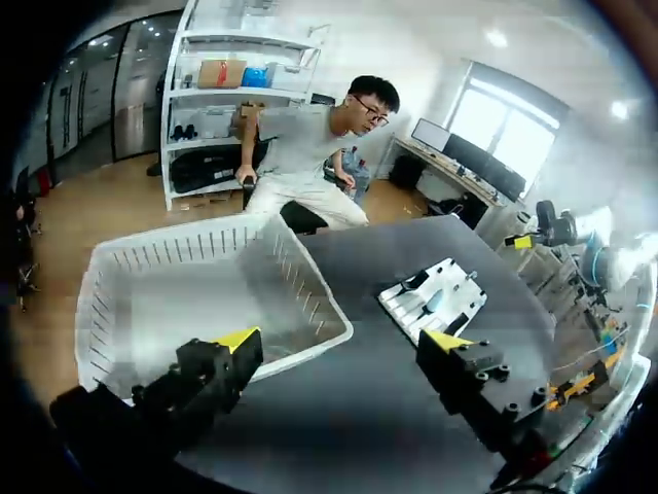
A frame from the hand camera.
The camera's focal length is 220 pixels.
Tell me if the spot near (x=451, y=287) is nearer to the camera than 2.5 ft.
yes
What is the depth separation between the spot at pixel (x=313, y=265) and the spot at pixel (x=495, y=245), the farther of the two? Roughly is fine. Answer in a sentence.
The gap is 6 ft.
does the spot at pixel (x=441, y=221) sit further than 5 ft away from the lens
no
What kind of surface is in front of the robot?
It is a dark grey tabletop in a bright indoor room.
depth from camera for the spot at pixel (x=442, y=185)
Roughly is fine. Tell me briefly.
About 9 ft.
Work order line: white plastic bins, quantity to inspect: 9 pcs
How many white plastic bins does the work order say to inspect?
The work order says to inspect 9 pcs.
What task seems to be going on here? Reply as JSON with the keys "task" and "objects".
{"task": "robot grippers working at a table, possibly moving items between a white fixture and a bin", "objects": ["white plastic bin", "white fixture with a small bluish item on it"]}
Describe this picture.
Two black grippers with yellow tips reach over a dark table holding a white plastic bin and a white tray-like fixture, while a person in glasses sits on the far side near a shelf unit.
